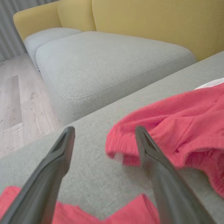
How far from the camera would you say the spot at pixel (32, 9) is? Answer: 213.7 centimeters.
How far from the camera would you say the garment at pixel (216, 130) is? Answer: 15.7 centimeters.
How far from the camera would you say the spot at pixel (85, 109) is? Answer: 46.5 centimeters.
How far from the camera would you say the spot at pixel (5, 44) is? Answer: 272.0 centimeters.
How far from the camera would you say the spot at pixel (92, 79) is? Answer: 50.6 centimeters.
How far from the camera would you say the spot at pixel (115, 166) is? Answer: 19.6 centimeters.
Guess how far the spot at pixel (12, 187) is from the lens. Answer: 18.2 centimeters.
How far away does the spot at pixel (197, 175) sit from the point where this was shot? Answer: 16.9 centimeters.
